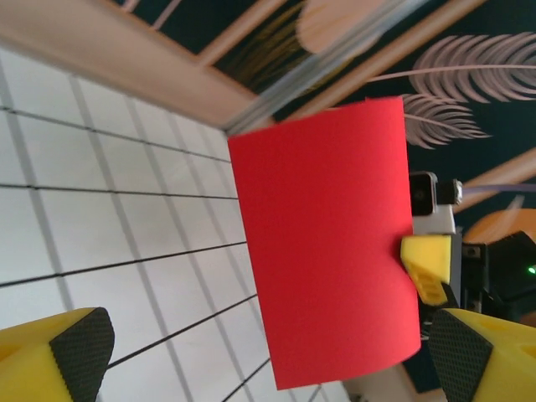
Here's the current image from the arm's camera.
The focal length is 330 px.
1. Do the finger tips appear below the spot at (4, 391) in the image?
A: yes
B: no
B
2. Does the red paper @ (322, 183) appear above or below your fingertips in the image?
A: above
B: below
A
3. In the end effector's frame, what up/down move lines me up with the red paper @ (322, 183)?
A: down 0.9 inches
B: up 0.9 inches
A
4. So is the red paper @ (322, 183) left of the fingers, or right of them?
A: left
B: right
B
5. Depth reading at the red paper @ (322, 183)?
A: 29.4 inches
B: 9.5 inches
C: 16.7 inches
B
